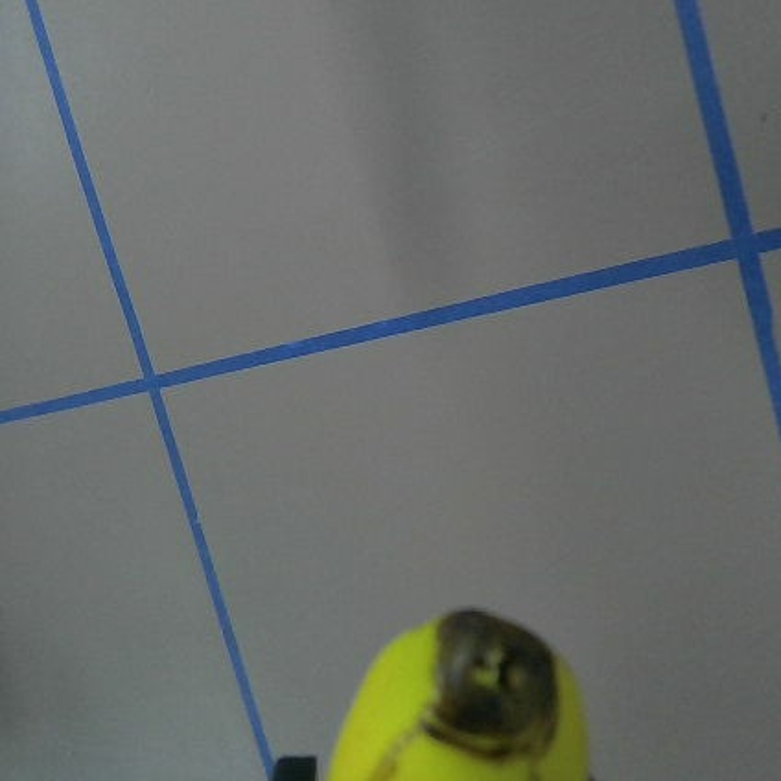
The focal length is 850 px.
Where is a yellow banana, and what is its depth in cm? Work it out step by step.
Position in the image: (466, 699)
Edge pixels: (358, 695), (579, 695)
Apparent size = 579 - 358 = 221 px
Physical size ≈ 4.0 cm
Distance from the camera = focal length · physical size / apparent size = 850 · 4.0 / 221 = 15.4 cm
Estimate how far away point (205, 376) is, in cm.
58.2
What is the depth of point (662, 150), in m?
0.419
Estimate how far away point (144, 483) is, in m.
0.629
